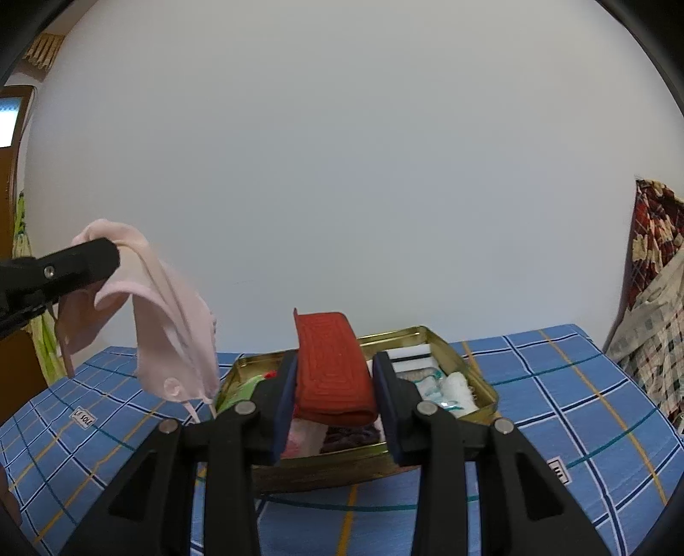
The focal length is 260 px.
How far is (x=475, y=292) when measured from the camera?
1.135 ft

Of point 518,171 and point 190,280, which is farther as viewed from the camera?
point 190,280

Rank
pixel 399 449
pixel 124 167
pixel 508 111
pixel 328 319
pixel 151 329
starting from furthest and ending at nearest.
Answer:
pixel 124 167
pixel 508 111
pixel 328 319
pixel 151 329
pixel 399 449

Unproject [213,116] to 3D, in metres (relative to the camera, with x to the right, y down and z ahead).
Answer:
(-0.191, -0.279, 0.314)

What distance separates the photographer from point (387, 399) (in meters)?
0.081

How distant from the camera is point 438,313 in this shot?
14.27 inches

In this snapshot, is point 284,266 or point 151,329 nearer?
point 151,329

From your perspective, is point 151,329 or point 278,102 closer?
point 151,329

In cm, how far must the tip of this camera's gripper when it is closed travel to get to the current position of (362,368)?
2.7

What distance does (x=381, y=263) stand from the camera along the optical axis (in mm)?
353

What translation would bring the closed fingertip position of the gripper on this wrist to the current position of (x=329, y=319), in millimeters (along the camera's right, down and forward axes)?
(-3, -22, 7)

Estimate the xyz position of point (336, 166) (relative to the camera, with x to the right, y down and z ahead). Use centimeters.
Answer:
(0.3, -16.8, 32.2)

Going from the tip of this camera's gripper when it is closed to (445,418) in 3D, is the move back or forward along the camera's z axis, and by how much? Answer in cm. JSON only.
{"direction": "back", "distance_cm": 6.1}

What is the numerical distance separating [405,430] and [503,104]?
16.95 inches

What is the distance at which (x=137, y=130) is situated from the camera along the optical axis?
12.94 inches

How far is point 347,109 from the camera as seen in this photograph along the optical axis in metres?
0.294

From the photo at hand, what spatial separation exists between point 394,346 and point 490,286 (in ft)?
0.562

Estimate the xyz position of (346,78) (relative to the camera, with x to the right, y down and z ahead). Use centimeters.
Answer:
(1.7, -29.8, 27.7)

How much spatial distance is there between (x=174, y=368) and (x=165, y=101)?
0.498 meters

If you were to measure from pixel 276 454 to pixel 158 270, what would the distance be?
0.079 meters

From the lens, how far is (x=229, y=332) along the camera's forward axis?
41.6 centimetres

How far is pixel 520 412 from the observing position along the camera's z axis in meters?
0.203

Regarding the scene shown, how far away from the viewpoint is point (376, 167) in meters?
0.315

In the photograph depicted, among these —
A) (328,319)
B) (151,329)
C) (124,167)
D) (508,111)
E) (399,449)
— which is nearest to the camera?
(399,449)

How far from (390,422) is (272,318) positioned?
1.123ft

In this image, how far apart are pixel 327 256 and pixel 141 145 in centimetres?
42.4

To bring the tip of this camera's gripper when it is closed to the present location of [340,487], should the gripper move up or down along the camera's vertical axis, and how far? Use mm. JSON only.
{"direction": "down", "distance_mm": 123}
